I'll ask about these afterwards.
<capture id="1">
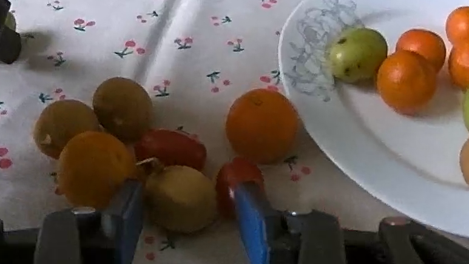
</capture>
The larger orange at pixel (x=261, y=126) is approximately 0.032m in width.
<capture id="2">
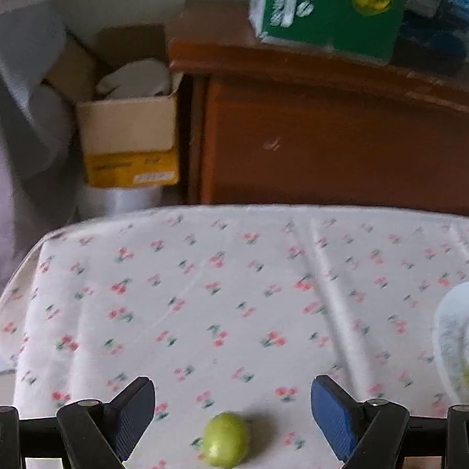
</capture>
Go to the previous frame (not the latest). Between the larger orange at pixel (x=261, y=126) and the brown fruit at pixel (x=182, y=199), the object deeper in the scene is the larger orange.
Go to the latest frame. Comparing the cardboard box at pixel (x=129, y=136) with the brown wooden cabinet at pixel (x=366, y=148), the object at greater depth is the cardboard box.
